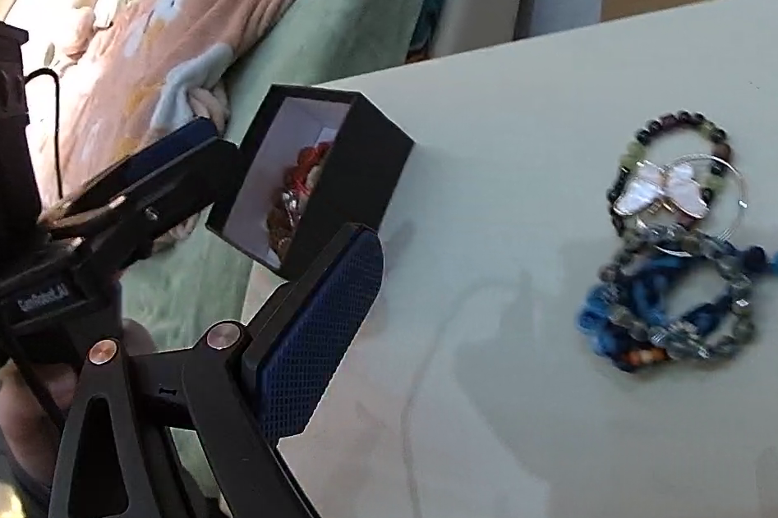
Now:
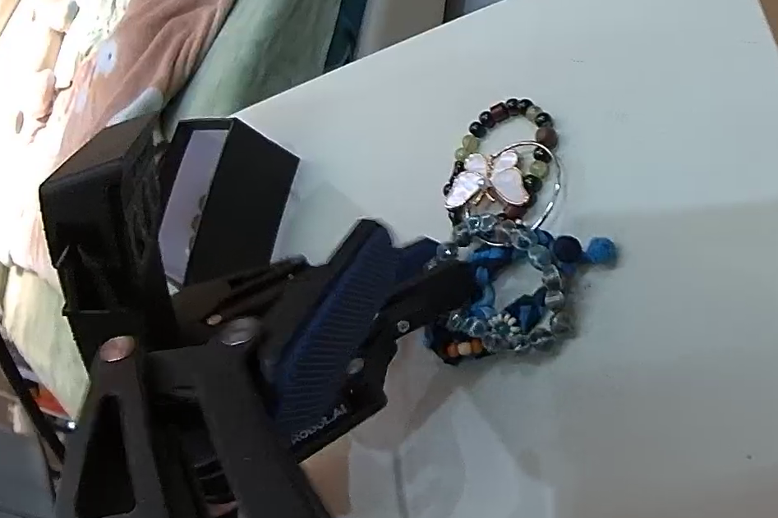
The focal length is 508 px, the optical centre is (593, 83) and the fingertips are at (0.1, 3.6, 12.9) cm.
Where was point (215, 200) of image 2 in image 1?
[327, 177]
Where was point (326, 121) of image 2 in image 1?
[446, 107]
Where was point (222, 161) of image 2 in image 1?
[340, 135]
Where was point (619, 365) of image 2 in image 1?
out of view
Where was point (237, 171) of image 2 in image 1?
[352, 148]
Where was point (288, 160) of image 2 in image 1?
[404, 142]
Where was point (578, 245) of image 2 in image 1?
[765, 256]
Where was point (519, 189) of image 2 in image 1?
[698, 201]
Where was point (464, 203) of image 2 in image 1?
[638, 210]
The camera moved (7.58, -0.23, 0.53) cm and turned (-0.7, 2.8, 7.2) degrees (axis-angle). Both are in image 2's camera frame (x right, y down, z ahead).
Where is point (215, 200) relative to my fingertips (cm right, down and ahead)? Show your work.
In image 1: (327, 177)
Lens distortion: too large to triangulate
Estimated depth: about 23.4 cm
Right of the camera: about -22.5 cm
Down from the camera: about 7.0 cm
From the fingertips = (right, down, depth) - fingertips = (-22.5, 7.0, 23.4) - (0.1, 3.6, 12.9) = (-22.6, 3.4, 10.5) cm
Between the fingers? no
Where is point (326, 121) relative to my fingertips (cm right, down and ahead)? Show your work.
In image 1: (446, 107)
Lens distortion: too large to triangulate
Estimated depth: about 30.9 cm
Right of the camera: about -18.1 cm
Down from the camera: about 2.5 cm
From the fingertips = (right, down, depth) - fingertips = (-18.1, 2.5, 30.9) - (0.1, 3.6, 12.9) = (-18.2, -1.1, 18.0) cm
Between the fingers? no
